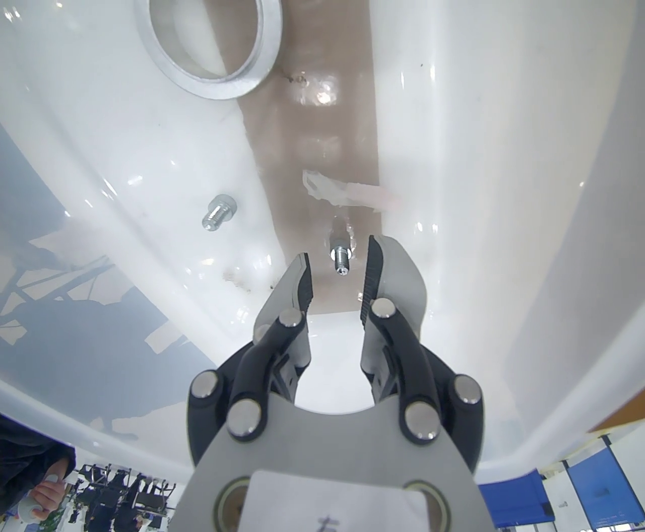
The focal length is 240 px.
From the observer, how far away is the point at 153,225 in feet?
0.440

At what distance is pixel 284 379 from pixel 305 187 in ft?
0.290

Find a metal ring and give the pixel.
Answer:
[211,46]

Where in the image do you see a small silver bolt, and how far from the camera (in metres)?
[339,256], 0.136 metres

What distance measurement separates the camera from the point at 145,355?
0.725 ft

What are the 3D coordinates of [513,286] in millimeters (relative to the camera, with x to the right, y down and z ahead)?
(129, 25, 173)

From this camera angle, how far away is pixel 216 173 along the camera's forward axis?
0.117 m

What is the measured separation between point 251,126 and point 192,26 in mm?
40

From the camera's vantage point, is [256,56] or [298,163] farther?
[298,163]

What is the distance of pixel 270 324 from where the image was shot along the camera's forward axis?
8.7 centimetres

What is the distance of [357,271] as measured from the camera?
0.160 meters

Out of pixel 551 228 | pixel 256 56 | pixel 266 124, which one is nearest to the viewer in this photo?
pixel 256 56

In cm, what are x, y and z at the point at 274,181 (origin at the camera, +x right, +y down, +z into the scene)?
(-3.0, -3.6, 12.1)

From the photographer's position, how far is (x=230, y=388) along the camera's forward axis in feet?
0.228

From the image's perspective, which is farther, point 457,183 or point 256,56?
point 457,183

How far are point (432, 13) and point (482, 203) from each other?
9.1 cm

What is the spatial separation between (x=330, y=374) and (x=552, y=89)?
0.265 m

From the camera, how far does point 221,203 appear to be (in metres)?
0.122

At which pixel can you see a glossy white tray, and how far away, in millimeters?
(478, 150), 115 millimeters

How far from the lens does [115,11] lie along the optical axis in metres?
0.077
